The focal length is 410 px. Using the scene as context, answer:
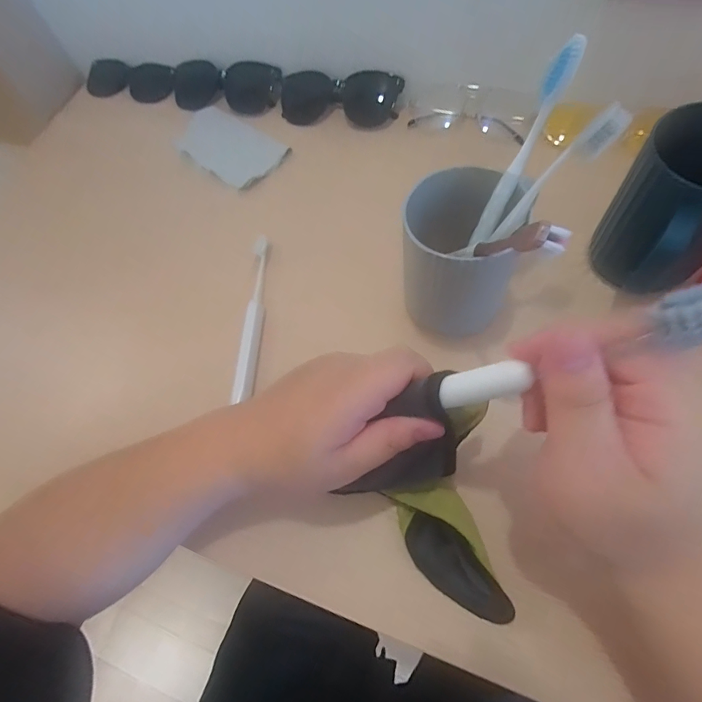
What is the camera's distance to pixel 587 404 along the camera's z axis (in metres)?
0.153

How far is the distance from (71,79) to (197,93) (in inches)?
10.02

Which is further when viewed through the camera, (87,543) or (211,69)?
(211,69)

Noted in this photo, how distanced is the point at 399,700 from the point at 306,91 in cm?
67.3

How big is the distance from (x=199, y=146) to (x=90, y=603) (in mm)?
441

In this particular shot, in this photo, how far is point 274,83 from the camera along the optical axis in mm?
473

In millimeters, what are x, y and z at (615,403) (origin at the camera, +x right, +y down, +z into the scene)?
(100, 20, 155)

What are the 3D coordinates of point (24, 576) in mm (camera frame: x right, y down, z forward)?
(-193, 133, 244)

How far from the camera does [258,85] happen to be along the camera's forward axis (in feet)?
1.566

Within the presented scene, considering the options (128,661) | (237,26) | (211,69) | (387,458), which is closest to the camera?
(387,458)

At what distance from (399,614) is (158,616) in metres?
1.158

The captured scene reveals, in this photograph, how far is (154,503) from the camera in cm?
25.3

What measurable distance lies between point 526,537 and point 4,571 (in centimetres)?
32.2

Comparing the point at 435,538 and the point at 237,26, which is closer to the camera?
the point at 435,538

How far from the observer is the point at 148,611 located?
112.5cm

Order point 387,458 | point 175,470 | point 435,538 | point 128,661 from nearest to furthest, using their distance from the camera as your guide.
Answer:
point 387,458 → point 175,470 → point 435,538 → point 128,661

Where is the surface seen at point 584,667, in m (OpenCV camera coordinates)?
(0.136, 0.185, 0.241)

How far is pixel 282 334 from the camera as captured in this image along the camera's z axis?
49.1 cm

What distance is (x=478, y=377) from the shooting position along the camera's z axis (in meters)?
0.193

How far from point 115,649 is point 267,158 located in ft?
4.137

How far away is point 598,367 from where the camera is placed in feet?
0.502

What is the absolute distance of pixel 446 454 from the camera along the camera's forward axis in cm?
23.3

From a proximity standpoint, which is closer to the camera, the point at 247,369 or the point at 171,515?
the point at 171,515
